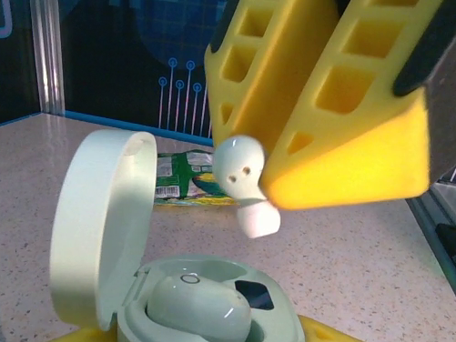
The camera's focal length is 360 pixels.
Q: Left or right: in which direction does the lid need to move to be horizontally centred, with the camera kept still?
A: Right
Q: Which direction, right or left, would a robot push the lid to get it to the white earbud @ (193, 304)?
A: Right
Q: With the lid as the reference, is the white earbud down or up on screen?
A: Down
